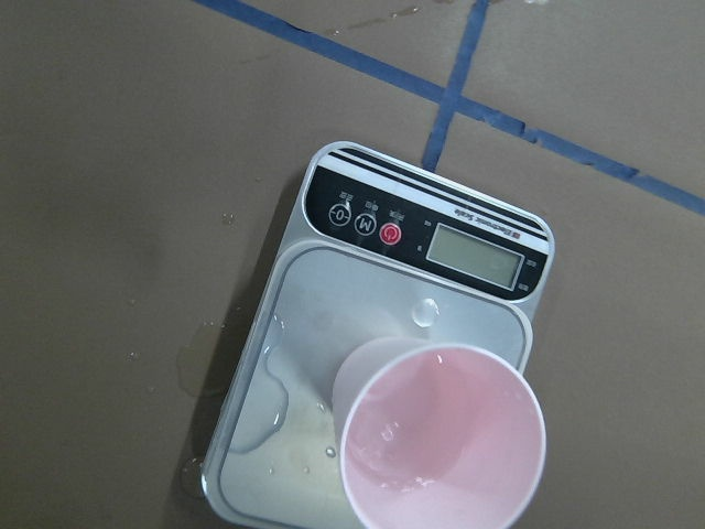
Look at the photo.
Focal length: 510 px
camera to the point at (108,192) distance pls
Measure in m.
0.269 meters
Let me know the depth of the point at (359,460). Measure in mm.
254 millimeters
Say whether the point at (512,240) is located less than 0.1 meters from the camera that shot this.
no
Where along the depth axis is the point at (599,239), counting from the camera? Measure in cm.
32.2 centimeters
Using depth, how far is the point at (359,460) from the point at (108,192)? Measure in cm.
18.9 centimeters
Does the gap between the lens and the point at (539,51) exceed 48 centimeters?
no
